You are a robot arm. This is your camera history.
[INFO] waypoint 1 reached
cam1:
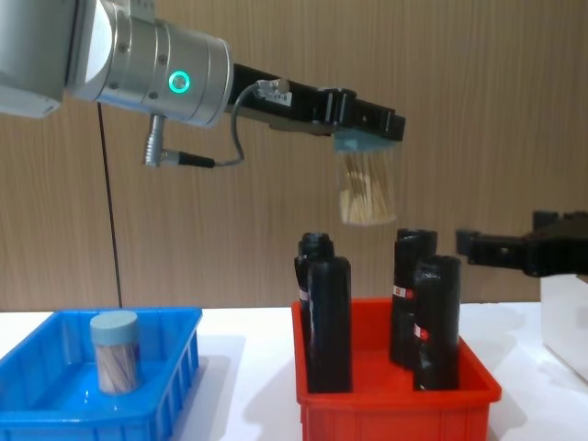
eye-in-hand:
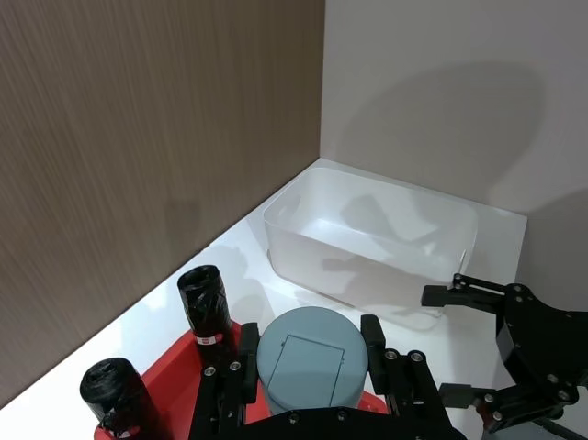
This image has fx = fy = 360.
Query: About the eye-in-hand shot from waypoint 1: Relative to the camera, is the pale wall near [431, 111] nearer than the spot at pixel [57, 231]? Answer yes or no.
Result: no
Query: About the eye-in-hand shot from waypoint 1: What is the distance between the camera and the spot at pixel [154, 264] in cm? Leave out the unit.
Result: 58.0
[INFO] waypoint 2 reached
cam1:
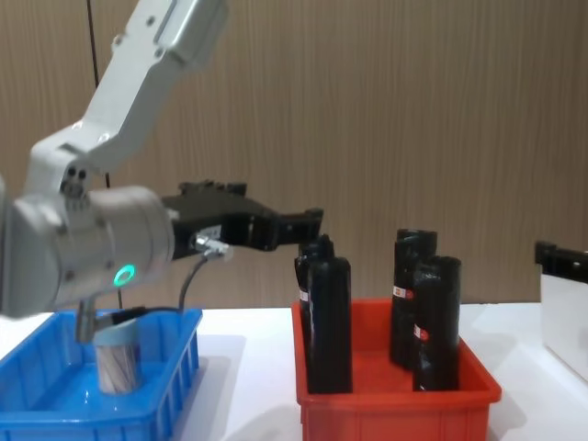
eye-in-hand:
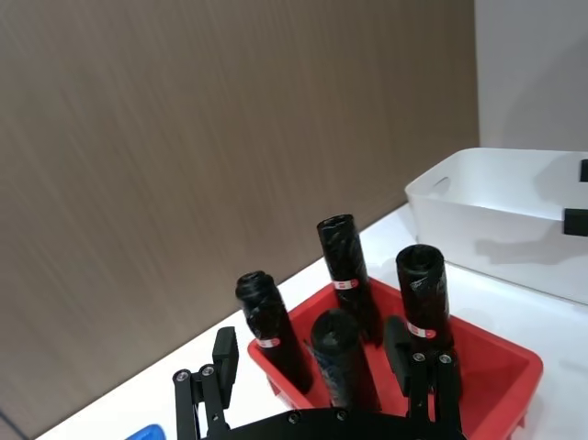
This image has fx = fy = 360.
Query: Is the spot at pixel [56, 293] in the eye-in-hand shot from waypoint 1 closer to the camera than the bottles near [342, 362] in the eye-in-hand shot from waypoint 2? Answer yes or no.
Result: no
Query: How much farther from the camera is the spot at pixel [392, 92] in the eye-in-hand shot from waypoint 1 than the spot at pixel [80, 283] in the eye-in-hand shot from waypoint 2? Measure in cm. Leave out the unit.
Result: 31.0
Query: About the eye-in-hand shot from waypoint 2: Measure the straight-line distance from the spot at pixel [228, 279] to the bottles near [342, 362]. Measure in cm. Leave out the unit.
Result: 34.0
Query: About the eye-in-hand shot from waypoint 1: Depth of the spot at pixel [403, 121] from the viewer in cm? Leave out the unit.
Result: 78.8
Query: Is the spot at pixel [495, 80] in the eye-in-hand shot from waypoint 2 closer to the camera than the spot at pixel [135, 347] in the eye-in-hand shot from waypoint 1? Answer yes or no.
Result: no
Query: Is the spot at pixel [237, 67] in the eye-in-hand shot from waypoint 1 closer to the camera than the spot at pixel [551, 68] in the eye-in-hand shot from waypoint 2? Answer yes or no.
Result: yes
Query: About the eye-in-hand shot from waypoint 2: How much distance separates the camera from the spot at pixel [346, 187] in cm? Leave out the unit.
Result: 67.1
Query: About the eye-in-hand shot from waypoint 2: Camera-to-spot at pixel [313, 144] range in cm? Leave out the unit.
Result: 60.8
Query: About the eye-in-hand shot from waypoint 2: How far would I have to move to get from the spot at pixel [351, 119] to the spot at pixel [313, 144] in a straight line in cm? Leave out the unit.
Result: 9.2
